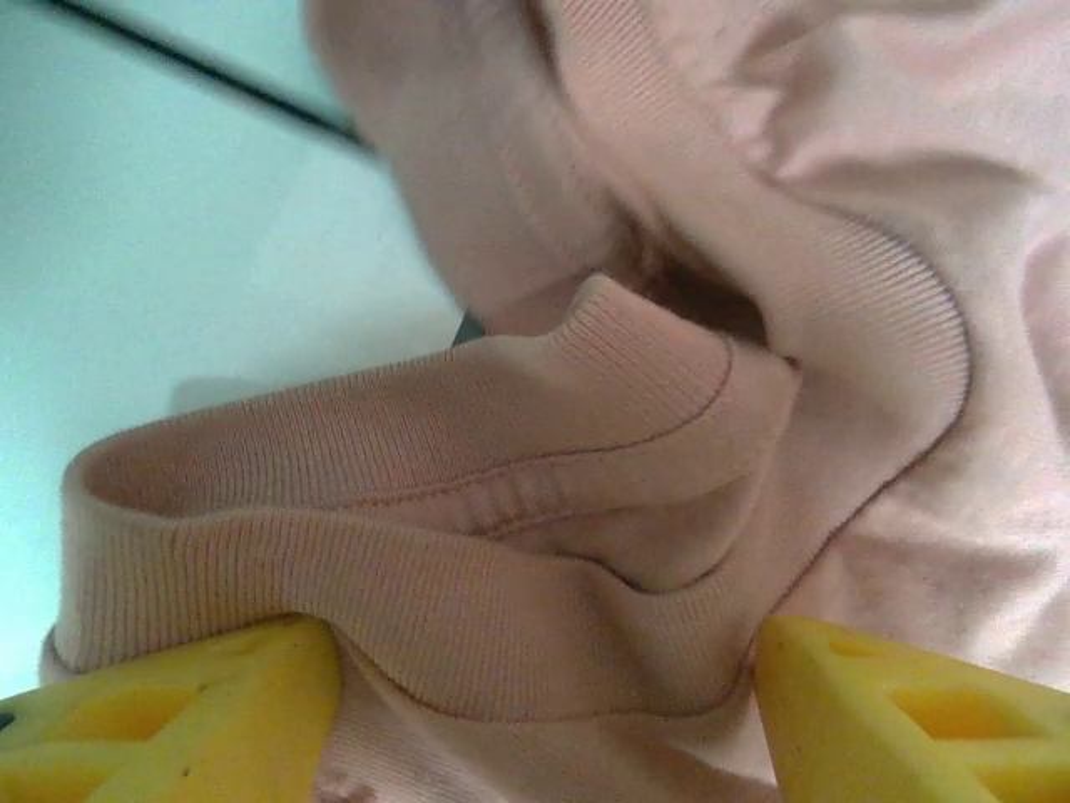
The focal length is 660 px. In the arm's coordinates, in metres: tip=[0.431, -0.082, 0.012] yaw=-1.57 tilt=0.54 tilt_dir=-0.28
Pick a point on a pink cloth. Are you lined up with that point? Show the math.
Pink cloth: pixel (544, 526)
Where the gripper would land: (541, 646)
Gap right in the image ≈ -0.001 m
Gap up in the image ≈ 0.017 m
Image right, in the arm's axes = (cos(yaw), sin(yaw)) = (cos(-1.57), sin(-1.57)) = (0.001, -1.000)
Image up, in the arm's axes = (-sin(yaw), cos(yaw)) = (1.000, 0.001)
Move = gap right × image right + gap up × image up = -0.001 × (0.001, -1.000) + 0.017 × (1.000, 0.001) = (0.017, 0.001) m
Target = tip + move = (0.431, -0.082) + (0.017, 0.001) = (0.448, -0.081) m
Length of the move = √(0.017² + 0.001²) = 0.017 m
Lined up (within 0.02 m)? 0.017 < 0.02, so yes
